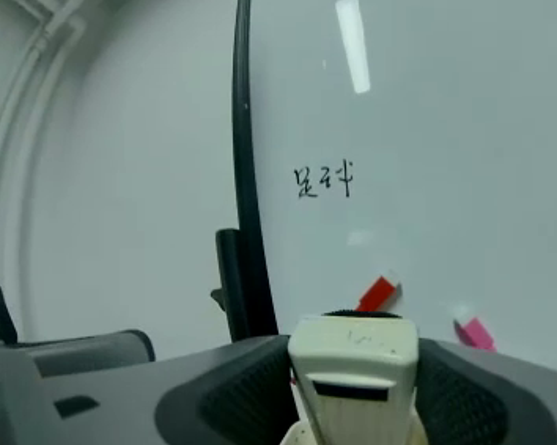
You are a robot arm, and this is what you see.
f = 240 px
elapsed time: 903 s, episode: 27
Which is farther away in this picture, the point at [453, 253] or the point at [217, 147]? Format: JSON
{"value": "point at [217, 147]"}
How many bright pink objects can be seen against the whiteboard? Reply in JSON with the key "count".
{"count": 1}
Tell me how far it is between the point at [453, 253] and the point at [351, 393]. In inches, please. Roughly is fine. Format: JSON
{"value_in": 5}
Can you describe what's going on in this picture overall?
The camera looks up at a whiteboard with a black frame, next to a plain pale wall with white pipes running along it. A few Chinese characters are handwritten on the board in black, and a red item and a pink item rest against it lower down. Dark grey gripper parts and a pale, off-white object fill the bottom of the view.
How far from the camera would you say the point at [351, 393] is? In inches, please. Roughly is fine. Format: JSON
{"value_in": 3}
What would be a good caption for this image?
A gripper's-eye view of a whiteboard with handwritten Chinese characters.
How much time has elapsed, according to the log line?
903 seconds
